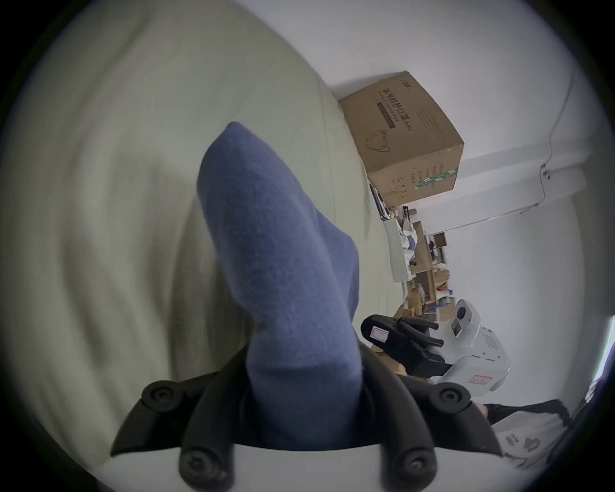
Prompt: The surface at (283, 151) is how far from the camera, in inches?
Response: Roughly 8.9in.

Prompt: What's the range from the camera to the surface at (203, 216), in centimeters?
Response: Roughly 12.0cm.

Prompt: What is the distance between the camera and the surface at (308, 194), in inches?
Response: Roughly 10.0in.

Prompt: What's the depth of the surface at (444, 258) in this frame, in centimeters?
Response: Roughly 253.1cm.

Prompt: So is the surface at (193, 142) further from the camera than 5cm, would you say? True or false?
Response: True.

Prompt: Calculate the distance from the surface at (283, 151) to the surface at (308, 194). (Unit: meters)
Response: Roughly 0.071m.

